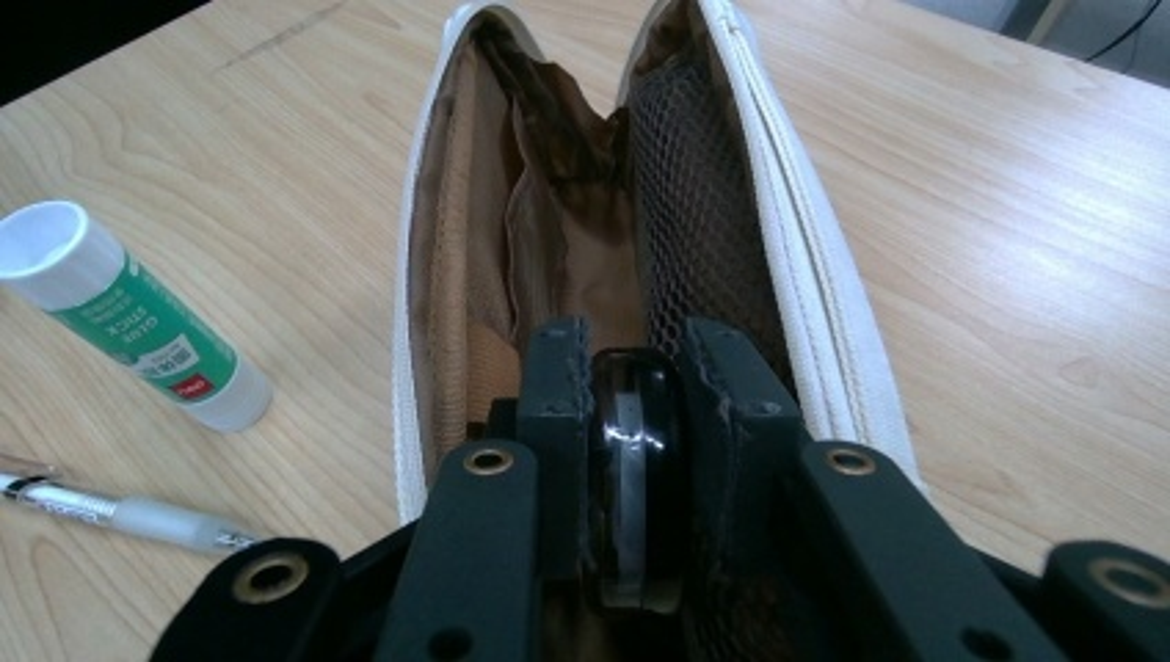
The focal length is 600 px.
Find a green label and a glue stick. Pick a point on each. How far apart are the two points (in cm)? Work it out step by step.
Green label: pixel (136, 324), depth ≈ 16.7 cm
Glue stick: pixel (70, 268), depth ≈ 14.7 cm
Difference across the image ≈ 1.3 cm
Depth difference = 16.7 - 14.7 = 2.0 cm
Total distance = √(difference across the image² + depth difference²) = √(1.3² + 2.0²) = 2.4 cm
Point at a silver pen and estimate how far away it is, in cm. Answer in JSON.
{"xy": [136, 517], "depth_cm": 19.7}
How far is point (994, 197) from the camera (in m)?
0.262
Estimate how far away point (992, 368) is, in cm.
21.9
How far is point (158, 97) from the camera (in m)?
0.332
